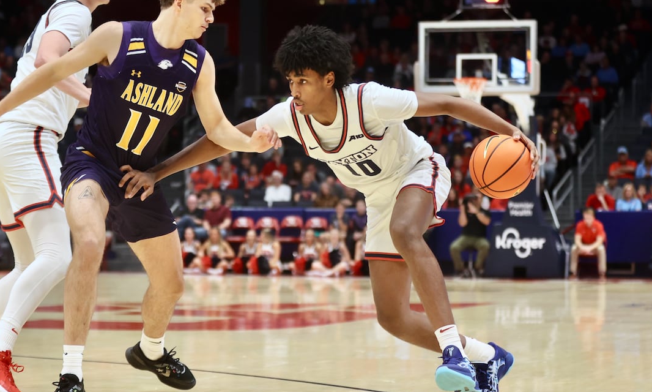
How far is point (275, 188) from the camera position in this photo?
1895 centimetres

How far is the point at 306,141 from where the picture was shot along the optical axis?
515 cm

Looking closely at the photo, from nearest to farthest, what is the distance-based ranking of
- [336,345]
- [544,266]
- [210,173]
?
[336,345] < [544,266] < [210,173]

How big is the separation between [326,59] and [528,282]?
1079 cm

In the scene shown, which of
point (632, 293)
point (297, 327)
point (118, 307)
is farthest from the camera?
point (632, 293)

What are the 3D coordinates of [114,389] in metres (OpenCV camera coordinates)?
(-1.05, 0.96, 5.46)

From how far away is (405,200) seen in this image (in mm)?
5131

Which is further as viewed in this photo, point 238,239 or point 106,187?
point 238,239

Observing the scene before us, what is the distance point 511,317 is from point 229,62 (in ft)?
53.5

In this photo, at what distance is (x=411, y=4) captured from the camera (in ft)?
89.7

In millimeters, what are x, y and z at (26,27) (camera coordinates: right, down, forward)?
(-7471, -4188, 27045)

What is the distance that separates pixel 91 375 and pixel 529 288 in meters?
8.86

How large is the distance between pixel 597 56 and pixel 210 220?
32.9ft

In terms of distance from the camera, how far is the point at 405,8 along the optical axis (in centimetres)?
2731

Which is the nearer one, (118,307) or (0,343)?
(0,343)

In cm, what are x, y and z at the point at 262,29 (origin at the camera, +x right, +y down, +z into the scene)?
(-145, -381, 2489)

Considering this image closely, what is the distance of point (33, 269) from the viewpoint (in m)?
5.12

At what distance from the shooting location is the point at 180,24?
4974 millimetres

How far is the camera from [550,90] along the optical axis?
23.0m

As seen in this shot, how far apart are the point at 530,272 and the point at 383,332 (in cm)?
830

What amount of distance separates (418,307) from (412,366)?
4.04m

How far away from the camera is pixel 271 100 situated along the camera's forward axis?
22.5 m

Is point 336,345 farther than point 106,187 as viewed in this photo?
Yes
